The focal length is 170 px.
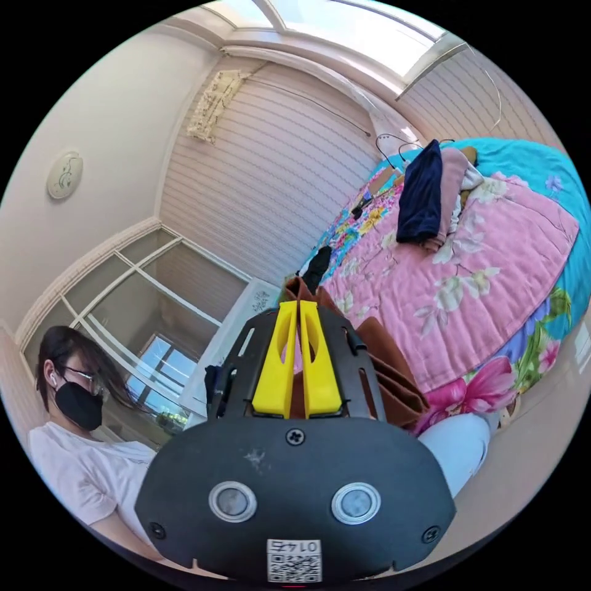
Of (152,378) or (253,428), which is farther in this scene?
(152,378)

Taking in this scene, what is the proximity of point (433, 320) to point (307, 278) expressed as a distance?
4.307 ft

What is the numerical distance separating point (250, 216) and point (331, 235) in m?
1.26

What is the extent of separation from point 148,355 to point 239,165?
2.67 m

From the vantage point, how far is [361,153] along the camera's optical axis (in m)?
1.52

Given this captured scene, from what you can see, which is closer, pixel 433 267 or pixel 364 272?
pixel 433 267

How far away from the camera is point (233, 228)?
242.5 centimetres

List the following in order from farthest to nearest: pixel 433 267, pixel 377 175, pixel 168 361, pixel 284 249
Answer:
pixel 284 249, pixel 168 361, pixel 377 175, pixel 433 267

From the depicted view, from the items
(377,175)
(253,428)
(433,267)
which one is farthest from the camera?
(377,175)

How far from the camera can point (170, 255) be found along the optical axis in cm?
235.6

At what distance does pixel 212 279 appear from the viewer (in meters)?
2.55

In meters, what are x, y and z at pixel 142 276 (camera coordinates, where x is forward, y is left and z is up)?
(1.792, 2.120, 0.346)

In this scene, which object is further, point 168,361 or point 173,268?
point 173,268

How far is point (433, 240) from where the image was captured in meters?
0.41

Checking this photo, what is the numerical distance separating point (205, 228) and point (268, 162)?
56.87 inches

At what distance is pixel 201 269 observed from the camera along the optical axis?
254.7 centimetres

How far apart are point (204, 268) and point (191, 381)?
1831 mm

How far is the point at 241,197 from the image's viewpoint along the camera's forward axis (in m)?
2.10

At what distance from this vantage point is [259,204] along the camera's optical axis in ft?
7.05

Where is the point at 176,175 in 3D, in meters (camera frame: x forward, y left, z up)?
(1.893, 1.912, 2.001)

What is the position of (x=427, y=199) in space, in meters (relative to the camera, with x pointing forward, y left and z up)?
(0.415, -0.438, 0.344)

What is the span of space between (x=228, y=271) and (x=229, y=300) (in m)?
0.62

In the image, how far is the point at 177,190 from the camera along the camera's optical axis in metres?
2.06
